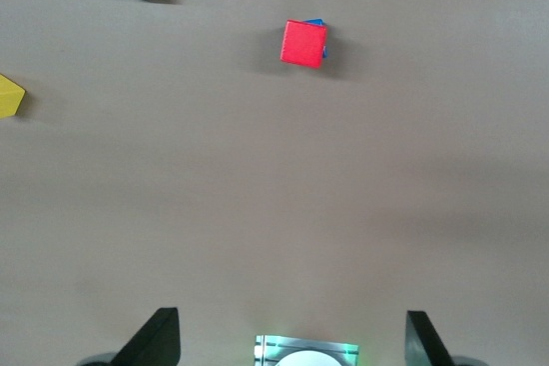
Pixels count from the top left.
Which direction, up or down in its own view, must the hand go to point right at the red block near [304, 38]? Use a full sentence. To point right at the red block near [304, 38], the image-frame shift for the gripper is up.
How far in front of the tool tip does the red block near [304, 38] sit along the gripper's pointing direction, ignoring sideways offset? Use a full sentence. To be level with the red block near [304, 38], the gripper must still advance 326 mm.
